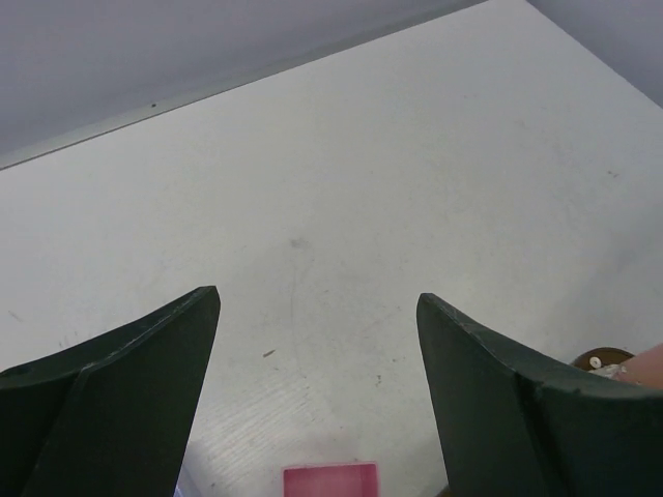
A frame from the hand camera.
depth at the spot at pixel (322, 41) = 25.4 inches
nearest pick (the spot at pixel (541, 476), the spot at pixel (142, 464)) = the spot at pixel (541, 476)
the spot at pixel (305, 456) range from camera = 14.6 inches
